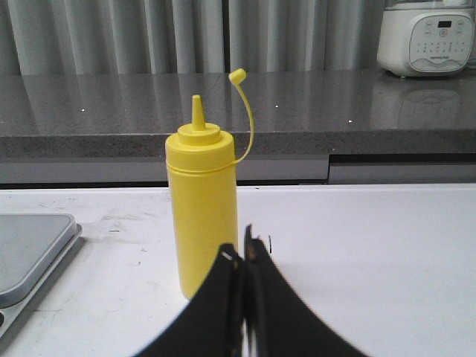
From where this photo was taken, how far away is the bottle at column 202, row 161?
roughly 30.2 cm
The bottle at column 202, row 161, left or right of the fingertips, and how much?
left 3.2 cm
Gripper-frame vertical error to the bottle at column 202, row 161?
down 2.9 cm
